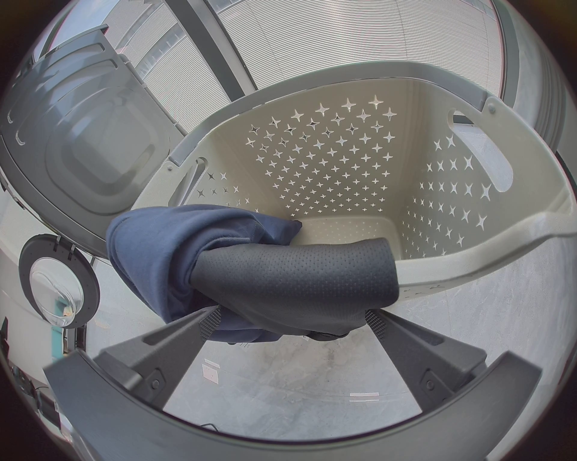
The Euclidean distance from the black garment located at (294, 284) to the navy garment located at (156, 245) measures 0.084m.
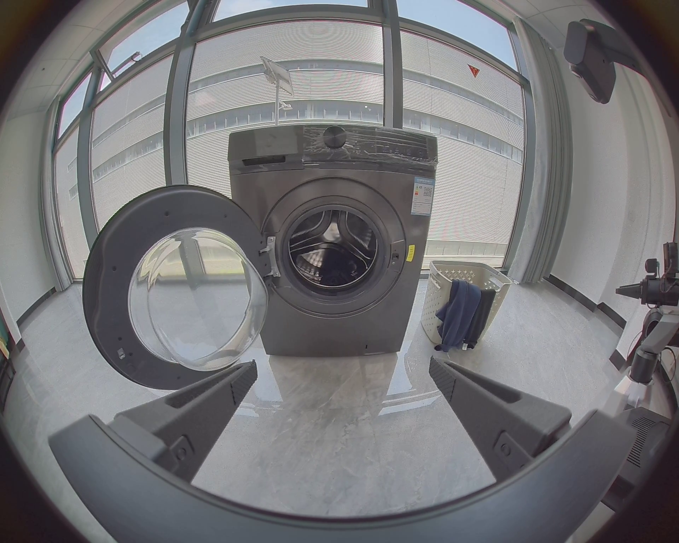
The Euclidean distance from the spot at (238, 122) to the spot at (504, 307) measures 2.258m.
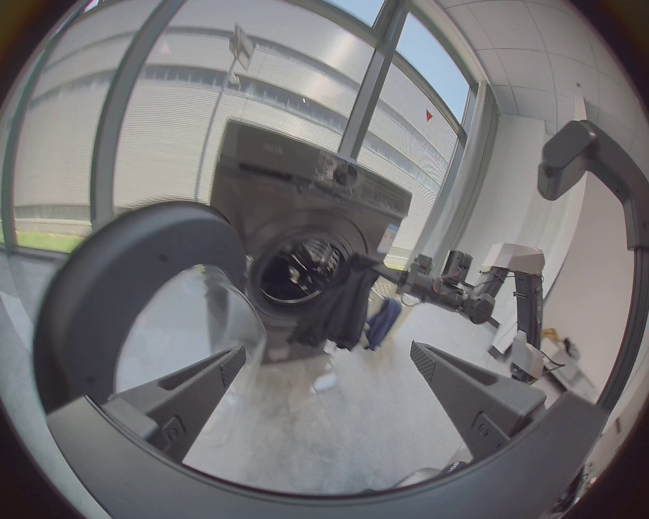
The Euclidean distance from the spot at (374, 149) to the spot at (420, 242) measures 1.363m.
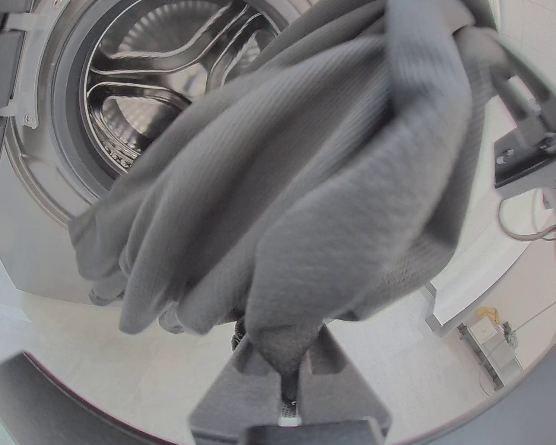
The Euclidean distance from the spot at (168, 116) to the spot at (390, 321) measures 1.417m.
